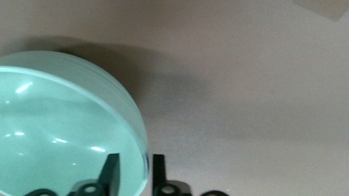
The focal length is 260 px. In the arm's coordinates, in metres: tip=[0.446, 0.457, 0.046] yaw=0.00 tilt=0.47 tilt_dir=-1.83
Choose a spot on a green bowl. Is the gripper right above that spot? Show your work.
Green bowl: at (30, 128)
Spot straight below the gripper: (141, 149)
Gap right in the image ≈ -0.091 m
Gap up in the image ≈ -0.006 m, ignoring height (the point only appears above the landing spot because of the viewpoint)
Image right, in the arm's axes = (cos(yaw), sin(yaw)) = (cos(0.00), sin(0.00)) = (1.000, 0.000)
Image up, in the arm's axes = (-sin(yaw), cos(yaw)) = (0.000, 1.000)
Move = gap right × image right + gap up × image up = -0.091 × (1.000, 0.000) + (-0.006) × (0.000, 1.000) = (-0.091, -0.006) m
Goal = tip + move = (0.446, 0.457) + (-0.091, -0.006) = (0.355, 0.451) m
Distance to move = √((-0.091)² + (-0.006)²) = 0.091 m
Lined up (within 0.02 m)? 0.091 ≥ 0.02, so no
